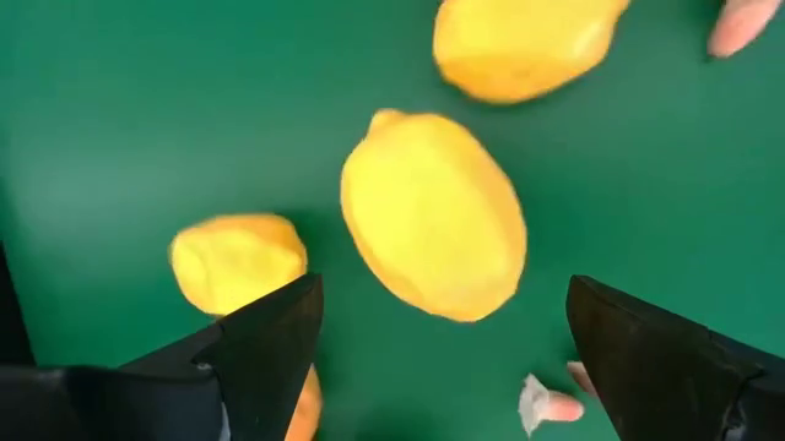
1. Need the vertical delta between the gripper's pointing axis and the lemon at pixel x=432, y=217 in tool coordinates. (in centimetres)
up 1.0 cm
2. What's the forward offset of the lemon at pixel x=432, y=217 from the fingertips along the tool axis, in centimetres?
3.6 cm
